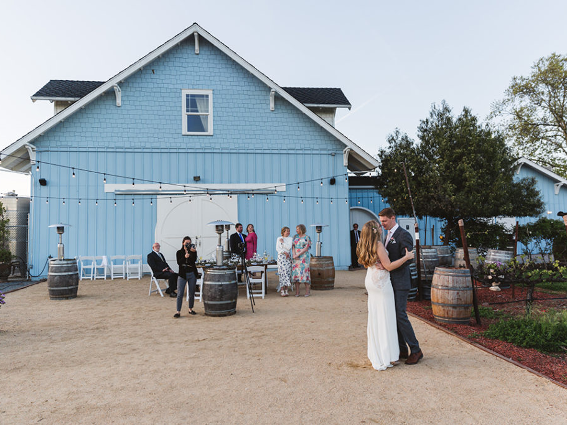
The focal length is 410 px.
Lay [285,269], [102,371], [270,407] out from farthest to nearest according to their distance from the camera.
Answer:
[285,269], [102,371], [270,407]

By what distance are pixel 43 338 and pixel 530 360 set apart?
6517mm

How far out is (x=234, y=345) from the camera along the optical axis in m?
5.55

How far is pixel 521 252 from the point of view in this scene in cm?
1726

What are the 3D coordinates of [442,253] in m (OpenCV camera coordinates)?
(4.19, 1.08, 10.75)

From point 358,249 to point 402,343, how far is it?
1226mm

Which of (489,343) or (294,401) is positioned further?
(489,343)

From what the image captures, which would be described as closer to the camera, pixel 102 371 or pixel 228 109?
pixel 102 371

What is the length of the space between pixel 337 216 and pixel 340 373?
10.7m

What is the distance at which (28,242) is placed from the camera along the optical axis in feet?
44.7

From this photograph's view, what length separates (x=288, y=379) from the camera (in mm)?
4246

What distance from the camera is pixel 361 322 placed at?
682 cm

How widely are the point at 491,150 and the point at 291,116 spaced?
696cm

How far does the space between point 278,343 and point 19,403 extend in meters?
2.97

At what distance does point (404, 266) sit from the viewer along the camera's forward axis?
4619mm

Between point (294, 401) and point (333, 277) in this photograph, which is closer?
point (294, 401)

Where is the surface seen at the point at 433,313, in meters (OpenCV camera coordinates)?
(2.45, 1.65, 6.66)

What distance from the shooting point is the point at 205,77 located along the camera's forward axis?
1462 centimetres

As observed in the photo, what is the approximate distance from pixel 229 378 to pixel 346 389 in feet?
3.99

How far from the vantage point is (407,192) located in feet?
47.4

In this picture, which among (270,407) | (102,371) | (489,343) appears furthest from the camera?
(489,343)

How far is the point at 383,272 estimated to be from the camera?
4498mm

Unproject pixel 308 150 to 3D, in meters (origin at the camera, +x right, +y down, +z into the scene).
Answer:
(0.90, -2.23, 14.85)
